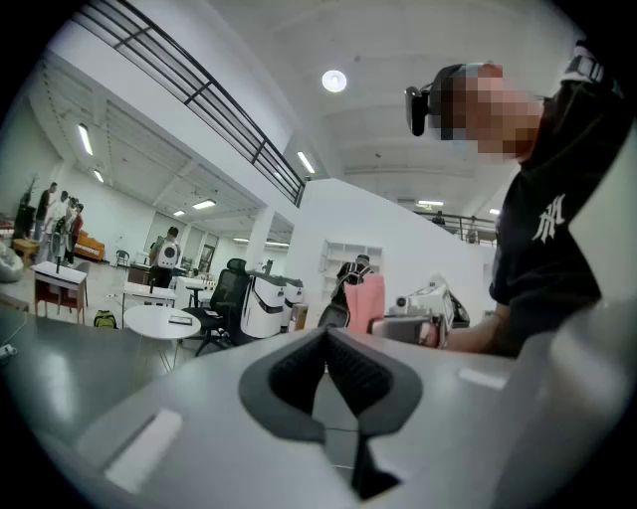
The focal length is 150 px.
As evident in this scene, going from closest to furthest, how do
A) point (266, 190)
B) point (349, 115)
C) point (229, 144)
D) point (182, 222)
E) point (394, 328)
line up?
point (394, 328), point (229, 144), point (266, 190), point (349, 115), point (182, 222)

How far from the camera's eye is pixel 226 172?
1.933 m

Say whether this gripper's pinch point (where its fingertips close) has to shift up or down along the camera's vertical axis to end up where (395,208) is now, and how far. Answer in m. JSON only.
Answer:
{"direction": "up", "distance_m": 0.978}

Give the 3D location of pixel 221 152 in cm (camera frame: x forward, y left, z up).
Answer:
(176.4, 151.2, 153.5)

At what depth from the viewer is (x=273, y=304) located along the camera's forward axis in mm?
1928

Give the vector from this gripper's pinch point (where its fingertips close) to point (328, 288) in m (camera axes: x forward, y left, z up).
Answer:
(2.607, -0.126, -0.590)

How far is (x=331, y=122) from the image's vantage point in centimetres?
380.0

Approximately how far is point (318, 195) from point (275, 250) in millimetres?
3343

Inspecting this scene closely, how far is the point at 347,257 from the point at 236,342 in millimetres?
2241

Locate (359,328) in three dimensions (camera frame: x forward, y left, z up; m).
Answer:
(0.158, -0.043, -0.085)

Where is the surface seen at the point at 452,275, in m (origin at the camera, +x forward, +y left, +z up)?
(2.128, -2.282, -0.385)

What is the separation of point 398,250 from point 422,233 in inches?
22.88

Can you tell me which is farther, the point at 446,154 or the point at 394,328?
the point at 446,154

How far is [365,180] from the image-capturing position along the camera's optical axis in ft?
19.734

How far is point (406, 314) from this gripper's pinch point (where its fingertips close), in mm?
197

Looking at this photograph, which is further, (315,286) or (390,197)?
(390,197)

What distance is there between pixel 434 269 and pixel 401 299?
2706 millimetres

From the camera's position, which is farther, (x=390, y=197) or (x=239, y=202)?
(x=390, y=197)

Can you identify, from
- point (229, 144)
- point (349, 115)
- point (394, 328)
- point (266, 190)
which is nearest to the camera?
point (394, 328)

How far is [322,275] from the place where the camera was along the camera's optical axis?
9.325 ft

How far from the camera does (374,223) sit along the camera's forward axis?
2848 millimetres

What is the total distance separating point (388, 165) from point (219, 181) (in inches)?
217.29

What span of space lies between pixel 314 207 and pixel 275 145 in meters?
1.816

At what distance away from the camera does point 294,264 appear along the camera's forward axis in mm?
3255

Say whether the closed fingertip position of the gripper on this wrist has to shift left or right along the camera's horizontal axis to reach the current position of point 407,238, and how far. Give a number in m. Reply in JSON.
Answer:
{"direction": "right", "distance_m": 1.577}

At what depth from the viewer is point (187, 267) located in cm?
573.2

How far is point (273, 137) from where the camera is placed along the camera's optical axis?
2.972 m
